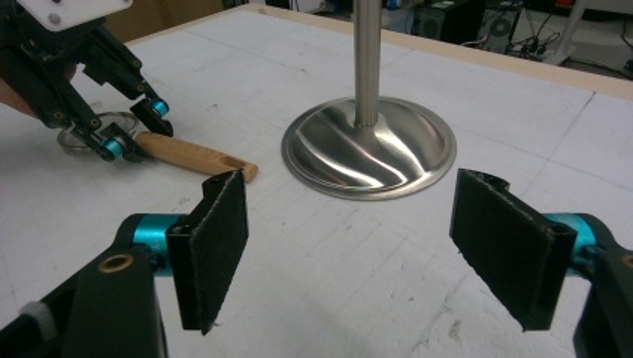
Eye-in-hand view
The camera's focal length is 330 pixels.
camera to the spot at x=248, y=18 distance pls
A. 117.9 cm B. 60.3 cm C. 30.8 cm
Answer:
B. 60.3 cm
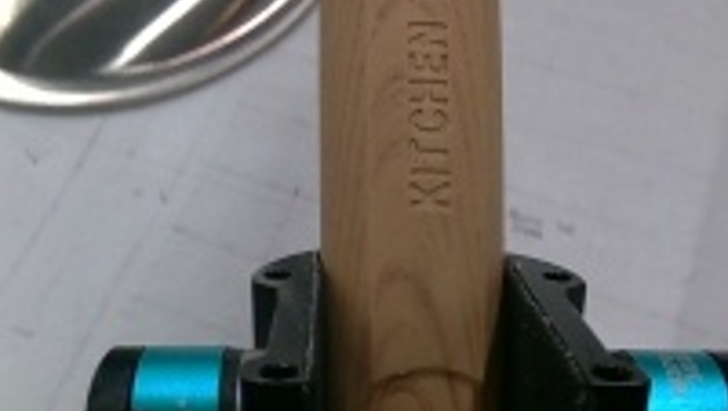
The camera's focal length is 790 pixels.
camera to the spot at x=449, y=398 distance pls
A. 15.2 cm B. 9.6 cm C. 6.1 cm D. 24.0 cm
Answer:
B. 9.6 cm
